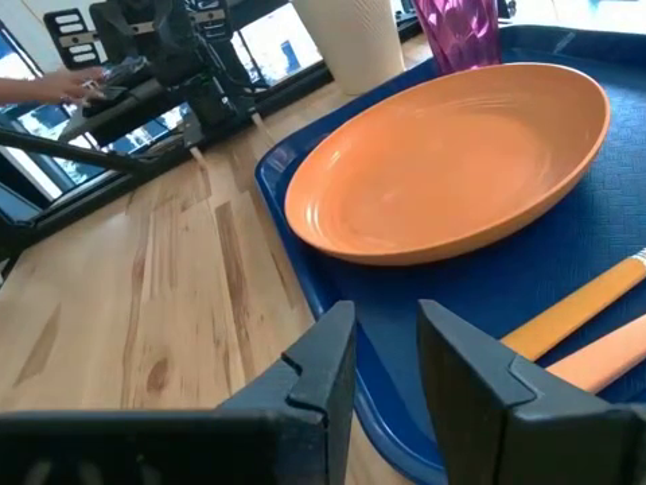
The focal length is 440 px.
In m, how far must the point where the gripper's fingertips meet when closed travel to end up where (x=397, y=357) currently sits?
0.153

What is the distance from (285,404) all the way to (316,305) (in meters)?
0.223

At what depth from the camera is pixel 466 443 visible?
0.073 metres

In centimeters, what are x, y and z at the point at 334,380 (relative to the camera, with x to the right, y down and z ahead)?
(0.2, 2.1, 6.5)

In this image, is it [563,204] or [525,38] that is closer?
[563,204]

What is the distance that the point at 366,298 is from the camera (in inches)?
11.74

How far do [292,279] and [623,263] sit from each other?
22.6cm

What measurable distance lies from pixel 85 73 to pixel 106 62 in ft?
0.094

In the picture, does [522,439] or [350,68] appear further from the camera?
[350,68]

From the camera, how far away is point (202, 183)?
59.7cm

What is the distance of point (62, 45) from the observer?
1.585 ft

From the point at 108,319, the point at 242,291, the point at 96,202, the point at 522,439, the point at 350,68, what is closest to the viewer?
the point at 522,439

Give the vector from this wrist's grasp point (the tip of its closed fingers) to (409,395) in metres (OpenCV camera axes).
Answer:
(0.030, 0.062, 0.120)

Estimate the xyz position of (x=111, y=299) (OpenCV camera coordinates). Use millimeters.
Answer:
(-215, 58, 454)

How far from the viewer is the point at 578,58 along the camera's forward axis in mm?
418

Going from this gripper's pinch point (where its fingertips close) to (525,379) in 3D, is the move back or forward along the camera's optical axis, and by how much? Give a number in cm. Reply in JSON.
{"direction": "back", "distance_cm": 4.4}

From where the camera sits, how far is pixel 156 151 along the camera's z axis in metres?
0.733

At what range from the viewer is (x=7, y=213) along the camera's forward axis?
67.9 centimetres

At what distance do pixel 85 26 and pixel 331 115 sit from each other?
11.04 inches

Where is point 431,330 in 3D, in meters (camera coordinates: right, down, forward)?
(0.023, 0.018, 0.090)

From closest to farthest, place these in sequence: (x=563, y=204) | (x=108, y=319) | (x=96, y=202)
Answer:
1. (x=563, y=204)
2. (x=108, y=319)
3. (x=96, y=202)

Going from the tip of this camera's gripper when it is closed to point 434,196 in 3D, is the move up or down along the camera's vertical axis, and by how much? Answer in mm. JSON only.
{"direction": "up", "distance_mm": 56}

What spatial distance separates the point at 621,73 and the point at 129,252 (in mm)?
535

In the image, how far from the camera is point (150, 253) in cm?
49.5

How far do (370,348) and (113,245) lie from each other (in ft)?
1.383

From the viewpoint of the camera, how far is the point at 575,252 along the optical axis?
0.248m

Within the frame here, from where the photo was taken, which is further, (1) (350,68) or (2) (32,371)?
(1) (350,68)
